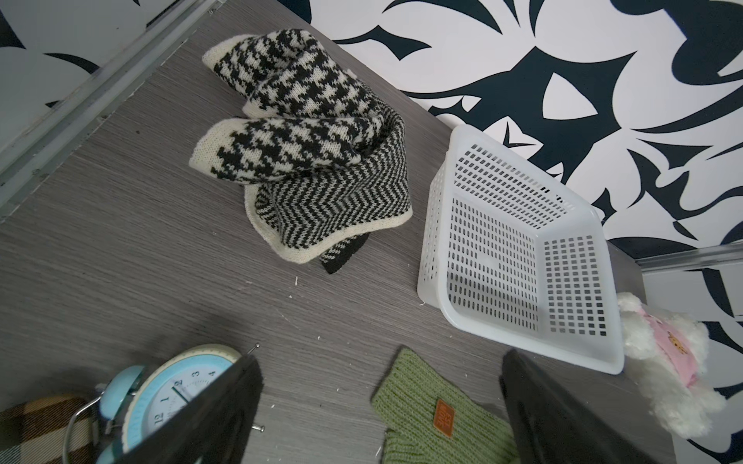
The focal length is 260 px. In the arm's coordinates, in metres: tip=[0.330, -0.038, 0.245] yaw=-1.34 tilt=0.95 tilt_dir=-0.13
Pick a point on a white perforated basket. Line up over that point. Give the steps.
White perforated basket: at (438, 241)
Going straight down, the gripper lands at: (282, 351)
Gap right in the image ≈ 0.142 m
Gap up in the image ≈ 0.108 m
Image right, in the arm's axes = (cos(yaw), sin(yaw)) = (cos(-1.34), sin(-1.34)) = (0.229, -0.973)
Image up, in the arm's axes = (-sin(yaw), cos(yaw)) = (0.973, 0.229)
Move = gap right * image right + gap up * image up = 0.142 * (0.229, -0.973) + 0.108 * (0.973, 0.229) = (0.138, -0.113) m
Target = tip + move = (0.330, -0.038) + (0.138, -0.113) = (0.468, -0.151) m
Length of the move = sqrt(0.138^2 + (-0.113)^2) = 0.178 m
Lined up before moving (within 0.02 m)? 0.178 >= 0.02, so no
